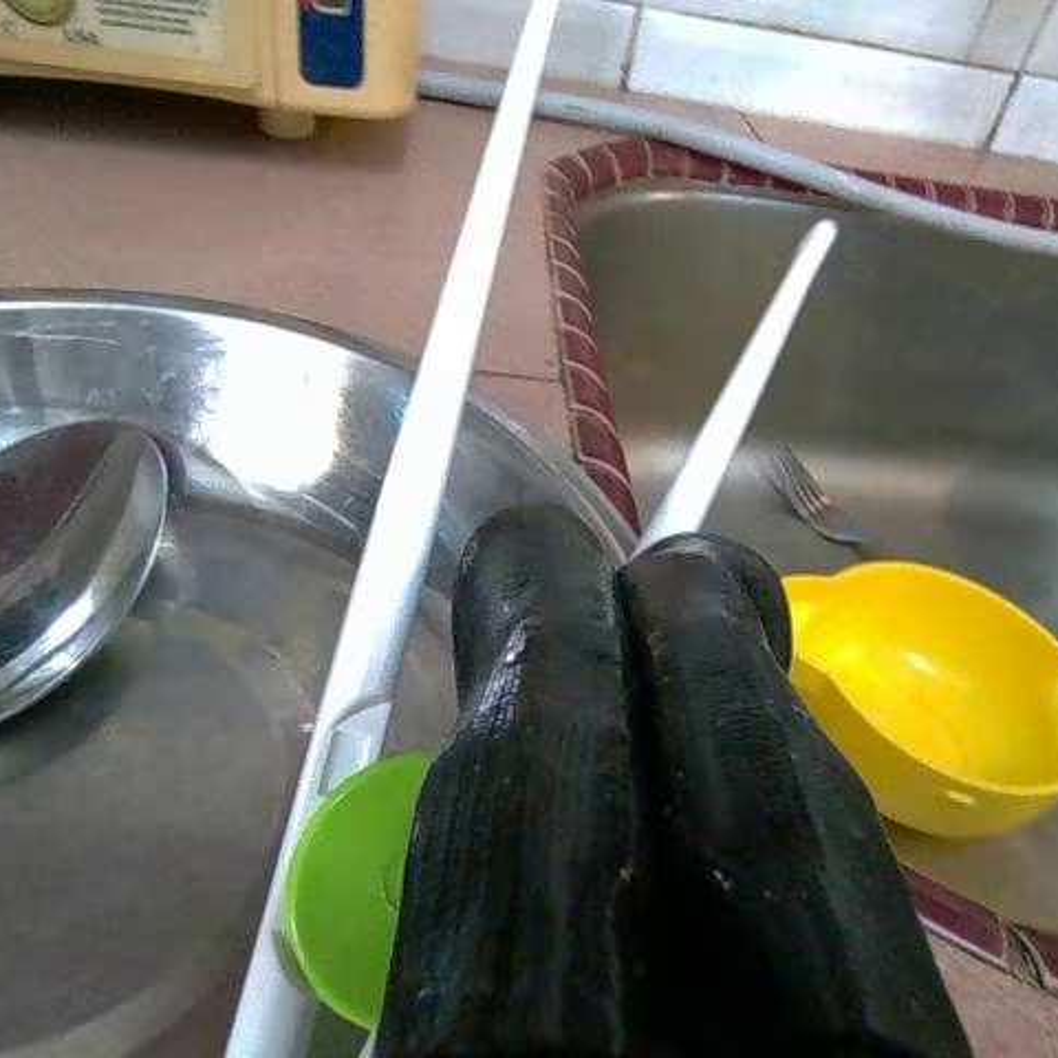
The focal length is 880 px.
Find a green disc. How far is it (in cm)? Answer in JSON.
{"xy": [349, 907], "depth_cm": 7.5}
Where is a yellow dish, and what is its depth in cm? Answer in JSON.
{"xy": [951, 704], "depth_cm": 33.5}
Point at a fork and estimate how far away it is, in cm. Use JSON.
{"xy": [807, 492], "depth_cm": 43.8}
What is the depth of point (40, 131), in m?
0.265
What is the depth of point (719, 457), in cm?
13.8
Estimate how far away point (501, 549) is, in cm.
9.3
